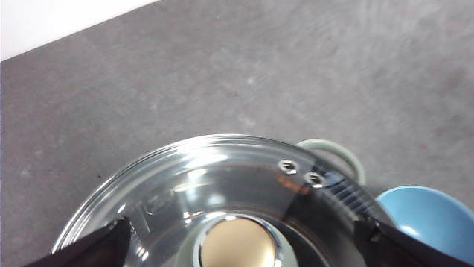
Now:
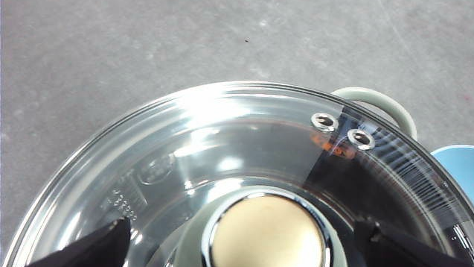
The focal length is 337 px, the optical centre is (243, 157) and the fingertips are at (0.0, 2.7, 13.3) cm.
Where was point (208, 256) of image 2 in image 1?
[198, 258]
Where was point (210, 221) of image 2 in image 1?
[200, 234]
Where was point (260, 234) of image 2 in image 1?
[234, 243]
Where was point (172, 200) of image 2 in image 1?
[171, 227]
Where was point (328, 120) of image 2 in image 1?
[291, 165]
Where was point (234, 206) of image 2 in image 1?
[216, 225]
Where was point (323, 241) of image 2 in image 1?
[276, 249]
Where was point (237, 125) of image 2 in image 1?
[223, 168]
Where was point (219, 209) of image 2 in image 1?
[206, 227]
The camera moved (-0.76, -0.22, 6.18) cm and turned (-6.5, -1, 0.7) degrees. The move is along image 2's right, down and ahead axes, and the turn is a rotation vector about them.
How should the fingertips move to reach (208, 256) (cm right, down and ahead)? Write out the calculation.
Match in image 1: (198, 258)
Lens distortion: small
Corrected for the turn = (198, 258) rotated by (6.5, 1, -0.7) degrees = (206, 218)
Shift in y = 218 − 256 = -38 px
Pixels from centre = 218 − 157 = 61 px
Depth = (focal length × move down − pixels from centre × move ahead) / shift = (337 × (-0.22) − 61 × 6.18) / (-38) = (-74.14 − 376.98) / (-38) = -451.12 / (-38) = 11.9 cm
Right of the camera = (x − centre x) × depth / focal length = (208 − 243) × 11.9 / 337 = -1.2 cm
Down from the camera = (y − centre y) × depth / focal length = (256 − 157) × 11.9 / 337 = 3.5 cm
Offset = (right, down, depth) − fingertips = (-1.2, 3.5, 11.9) − (0.0, 2.7, 13.3) = (-1.2, 0.8, -1.4) cm
Would closing now pinch that exact spot? yes
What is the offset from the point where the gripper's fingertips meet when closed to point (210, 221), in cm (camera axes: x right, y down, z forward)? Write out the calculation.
Match in image 1: (200, 234)
Lens distortion: small
Corrected for the turn = (200, 234) rotated by (6.5, 1, -0.7) degrees = (207, 195)
Shift in y = 195 − 221 = -26 px
Pixels from centre = 195 − 157 = 38 px
Depth = (focal length × move down − pixels from centre × move ahead) / shift = (337 × (-0.22) − 38 × 6.18) / (-26) = (-74.14 − 234.84) / (-26) = -308.98 / (-26) = 11.9 cm
Right of the camera = (x − centre x) × depth / focal length = (210 − 243) × 11.9 / 337 = -1.2 cm
Down from the camera = (y − centre y) × depth / focal length = (221 − 157) × 11.9 / 337 = 2.3 cm
Offset = (right, down, depth) − fingertips = (-1.2, 2.3, 11.9) − (0.0, 2.7, 13.3) = (-1.2, -0.4, -1.4) cm
Would closing now pinch that exact spot? yes
